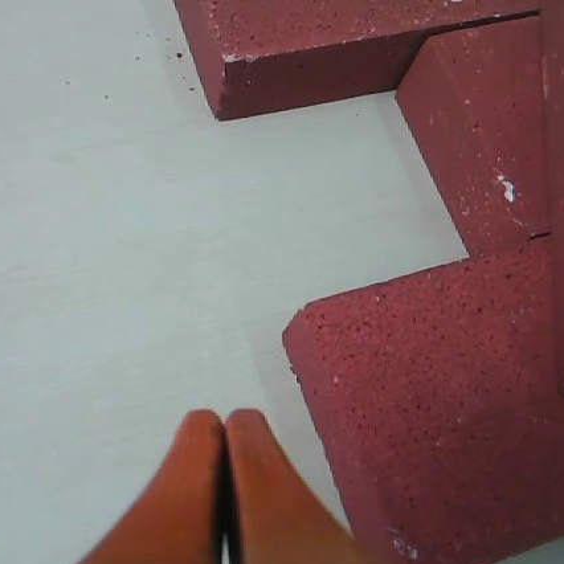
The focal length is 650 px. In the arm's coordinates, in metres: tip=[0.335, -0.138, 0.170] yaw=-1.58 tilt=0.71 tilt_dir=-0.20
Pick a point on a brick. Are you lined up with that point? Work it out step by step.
Brick: at (470, 93)
Going straight down, the gripper lands at: (150, 494)
Offset right in the picture: about 0.151 m
Offset up in the picture: about 0.195 m
Picture right, in the arm's axes = (cos(yaw), sin(yaw)) = (cos(-1.58), sin(-1.58)) = (-0.009, -1.000)
Picture up, in the arm's axes = (-sin(yaw), cos(yaw)) = (1.000, -0.009)
Move = offset right * picture right + offset up * picture up = 0.151 * (-0.009, -1.000) + 0.195 * (1.000, -0.009) = (0.194, -0.153) m
Target = tip + move = (0.335, -0.138) + (0.194, -0.153) = (0.529, -0.291) m
Distance to move = sqrt(0.194^2 + (-0.153)^2) = 0.247 m
Lined up (within 0.02 m)? 0.247 >= 0.02, so no
